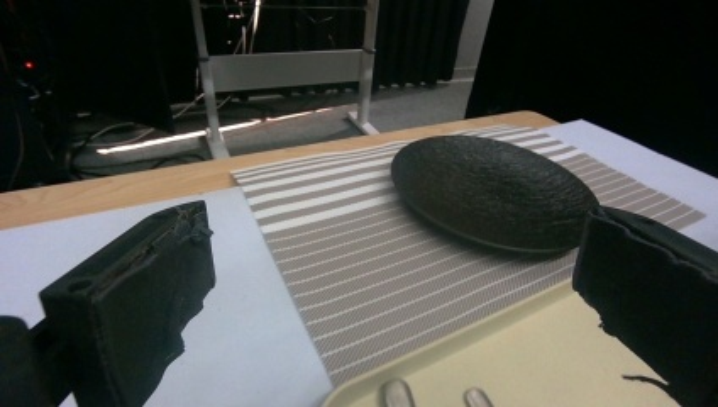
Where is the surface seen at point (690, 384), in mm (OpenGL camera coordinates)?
(57, -31, -63)

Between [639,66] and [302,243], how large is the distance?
1.145 m

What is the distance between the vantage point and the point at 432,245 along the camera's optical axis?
0.324m

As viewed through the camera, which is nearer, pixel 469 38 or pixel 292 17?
pixel 292 17

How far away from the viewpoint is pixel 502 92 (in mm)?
1442

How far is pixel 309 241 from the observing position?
31.6cm

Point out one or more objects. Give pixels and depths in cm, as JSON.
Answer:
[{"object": "plate", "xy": [491, 192], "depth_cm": 38.9}]

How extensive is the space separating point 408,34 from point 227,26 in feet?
3.865

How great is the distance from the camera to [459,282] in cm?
29.1

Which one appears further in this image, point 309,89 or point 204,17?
point 309,89

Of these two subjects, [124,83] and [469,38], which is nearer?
[124,83]

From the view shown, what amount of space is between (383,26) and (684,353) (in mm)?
2444

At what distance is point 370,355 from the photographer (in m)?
0.234

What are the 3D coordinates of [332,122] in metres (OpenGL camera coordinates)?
(-0.144, 0.440, -1.995)

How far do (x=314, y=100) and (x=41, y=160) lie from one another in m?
1.369

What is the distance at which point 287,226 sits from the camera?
0.329 m

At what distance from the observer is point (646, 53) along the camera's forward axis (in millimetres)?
988

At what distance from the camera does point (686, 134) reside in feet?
3.056
